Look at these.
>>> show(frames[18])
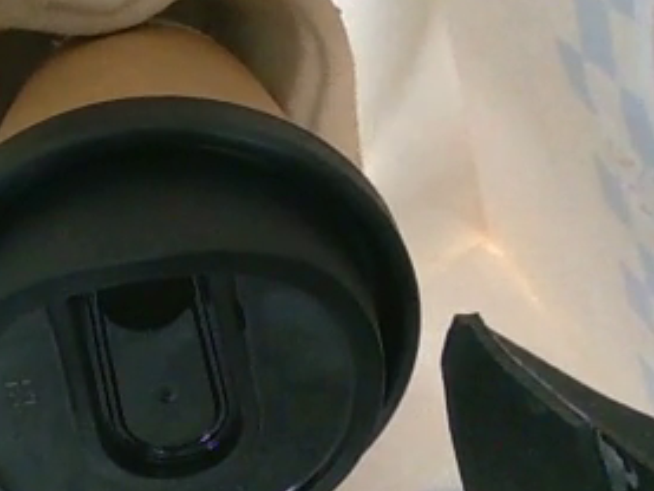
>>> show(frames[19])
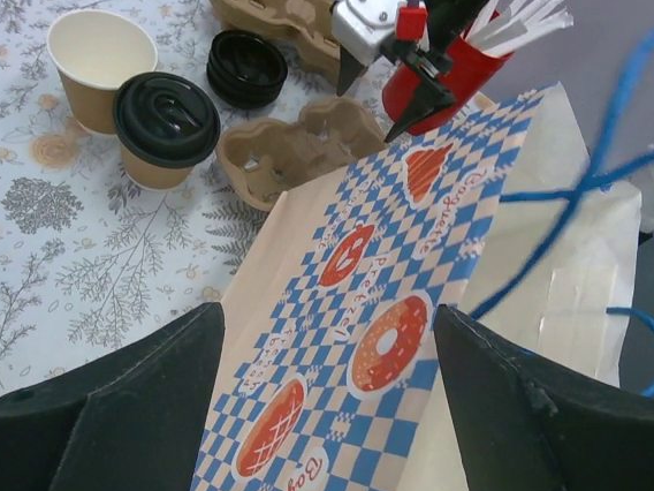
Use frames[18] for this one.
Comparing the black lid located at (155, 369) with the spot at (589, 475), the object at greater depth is the black lid located at (155, 369).
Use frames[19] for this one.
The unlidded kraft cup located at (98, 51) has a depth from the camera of 41.1 centimeters.
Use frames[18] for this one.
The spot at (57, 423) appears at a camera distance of 14.2 centimeters.
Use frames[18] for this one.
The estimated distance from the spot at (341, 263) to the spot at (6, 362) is 5.2 centimeters.
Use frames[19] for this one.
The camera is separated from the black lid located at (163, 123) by 37.4 centimeters.
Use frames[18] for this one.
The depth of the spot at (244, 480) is 15.2 centimeters.
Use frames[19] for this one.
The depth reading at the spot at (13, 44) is 46.5 centimeters.
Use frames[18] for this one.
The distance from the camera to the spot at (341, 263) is 14.0 centimeters.
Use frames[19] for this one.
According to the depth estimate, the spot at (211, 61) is 50.6 centimeters from the camera.
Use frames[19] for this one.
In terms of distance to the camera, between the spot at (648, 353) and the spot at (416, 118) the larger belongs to the spot at (648, 353).
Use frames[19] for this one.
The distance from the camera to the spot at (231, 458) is 24.0 centimeters.
